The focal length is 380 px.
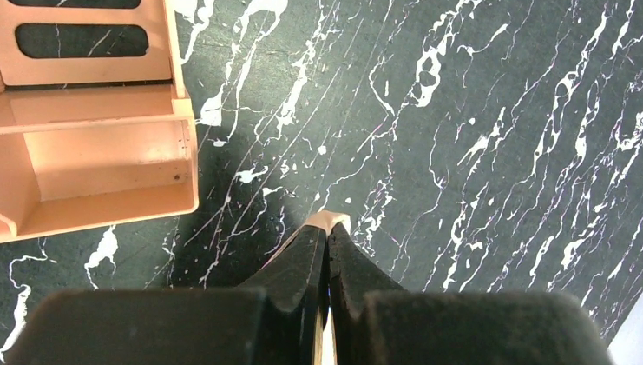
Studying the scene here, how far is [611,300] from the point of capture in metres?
0.527

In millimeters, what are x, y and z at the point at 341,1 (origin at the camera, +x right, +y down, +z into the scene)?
(13, -115, 237)

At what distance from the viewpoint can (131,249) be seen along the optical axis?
0.803 ft

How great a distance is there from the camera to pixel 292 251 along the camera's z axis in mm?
106

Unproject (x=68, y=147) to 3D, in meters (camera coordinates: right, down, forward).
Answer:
(-0.138, -0.019, 0.207)

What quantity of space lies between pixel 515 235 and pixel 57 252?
398 mm

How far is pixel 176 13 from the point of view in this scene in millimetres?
207

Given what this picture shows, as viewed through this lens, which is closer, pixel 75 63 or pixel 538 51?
pixel 75 63

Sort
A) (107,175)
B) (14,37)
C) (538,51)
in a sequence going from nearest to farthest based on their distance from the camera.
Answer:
1. (14,37)
2. (107,175)
3. (538,51)

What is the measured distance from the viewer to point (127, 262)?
24.7 centimetres

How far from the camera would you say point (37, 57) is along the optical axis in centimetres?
19.1

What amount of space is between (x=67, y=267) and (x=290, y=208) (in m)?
0.145

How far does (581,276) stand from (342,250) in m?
0.504

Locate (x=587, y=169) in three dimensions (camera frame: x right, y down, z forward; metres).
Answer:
(0.290, -0.014, 0.396)

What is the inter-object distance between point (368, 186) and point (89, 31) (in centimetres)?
20.4

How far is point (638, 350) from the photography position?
1.869 feet

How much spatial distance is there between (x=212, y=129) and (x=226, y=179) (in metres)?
0.035

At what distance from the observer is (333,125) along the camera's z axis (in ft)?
0.874

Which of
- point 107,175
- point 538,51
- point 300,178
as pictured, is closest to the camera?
point 107,175

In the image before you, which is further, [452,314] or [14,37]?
[14,37]

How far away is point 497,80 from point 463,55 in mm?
44

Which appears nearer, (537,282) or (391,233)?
(391,233)

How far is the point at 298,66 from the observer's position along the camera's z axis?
0.794 feet
